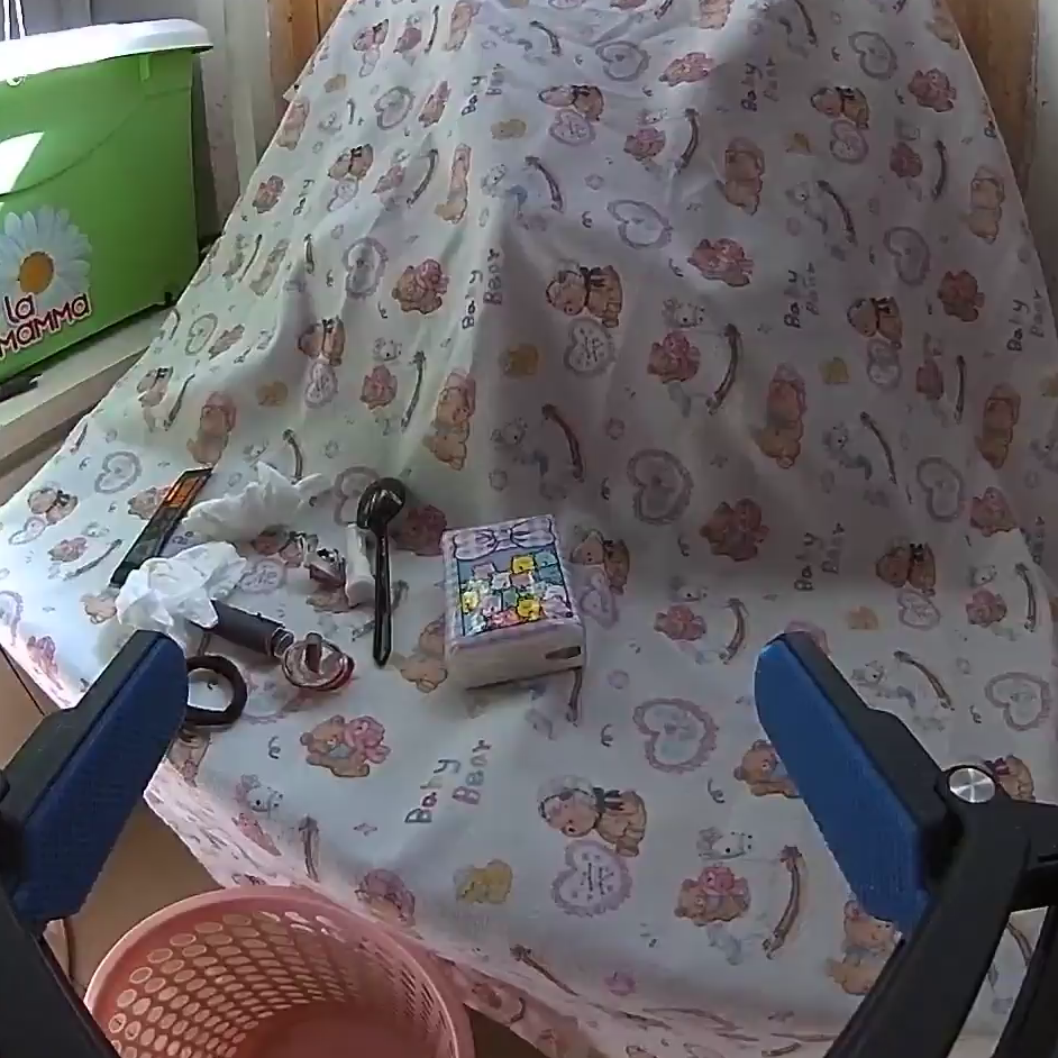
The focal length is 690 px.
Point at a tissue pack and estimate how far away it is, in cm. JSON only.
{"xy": [514, 621], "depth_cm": 25.8}
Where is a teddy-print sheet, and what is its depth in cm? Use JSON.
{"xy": [627, 220], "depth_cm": 32.2}
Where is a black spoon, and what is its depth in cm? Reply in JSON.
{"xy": [383, 499], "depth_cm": 35.5}
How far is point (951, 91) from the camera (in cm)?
31.3
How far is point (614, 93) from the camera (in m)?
0.36
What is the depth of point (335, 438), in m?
0.39
